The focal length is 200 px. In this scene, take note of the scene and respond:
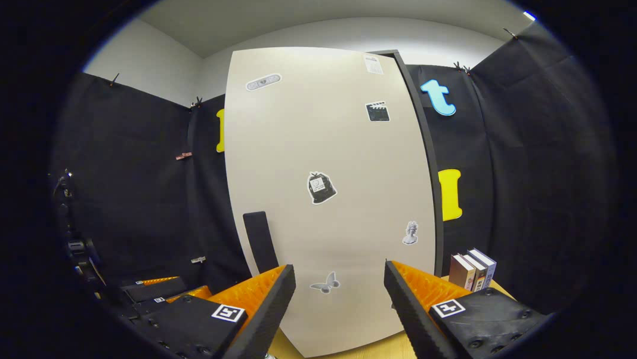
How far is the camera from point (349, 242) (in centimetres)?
30.4

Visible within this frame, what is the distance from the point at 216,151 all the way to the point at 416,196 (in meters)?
0.930

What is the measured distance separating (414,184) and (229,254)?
986 millimetres

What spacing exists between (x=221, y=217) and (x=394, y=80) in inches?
38.49

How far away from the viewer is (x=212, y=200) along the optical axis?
2.886 ft

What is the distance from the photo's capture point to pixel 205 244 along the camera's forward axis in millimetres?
874

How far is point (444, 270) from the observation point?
0.767m

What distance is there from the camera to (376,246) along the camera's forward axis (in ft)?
1.011

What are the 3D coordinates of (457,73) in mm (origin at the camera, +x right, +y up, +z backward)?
(829, 741, -756)

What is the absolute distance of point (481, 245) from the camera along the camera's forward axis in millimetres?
713

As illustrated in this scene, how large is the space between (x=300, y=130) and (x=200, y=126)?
0.883 meters

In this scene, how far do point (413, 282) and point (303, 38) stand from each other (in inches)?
56.37

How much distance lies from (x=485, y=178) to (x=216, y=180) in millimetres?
1412

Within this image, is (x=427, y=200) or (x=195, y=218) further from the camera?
(x=195, y=218)

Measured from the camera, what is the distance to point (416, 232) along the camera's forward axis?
31.5 cm

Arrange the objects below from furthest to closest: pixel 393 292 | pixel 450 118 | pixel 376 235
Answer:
pixel 450 118 > pixel 376 235 > pixel 393 292

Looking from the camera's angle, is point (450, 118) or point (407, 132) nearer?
point (407, 132)

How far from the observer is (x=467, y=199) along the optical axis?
751 mm

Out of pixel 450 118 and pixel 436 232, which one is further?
pixel 450 118

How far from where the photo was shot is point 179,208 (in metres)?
0.852

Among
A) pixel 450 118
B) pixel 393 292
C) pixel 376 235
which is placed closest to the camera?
pixel 393 292

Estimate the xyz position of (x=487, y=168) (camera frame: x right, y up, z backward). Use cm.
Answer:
(89.3, 6.6, -71.5)

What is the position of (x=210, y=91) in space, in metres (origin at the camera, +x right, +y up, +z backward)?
(-0.685, 0.614, -0.924)
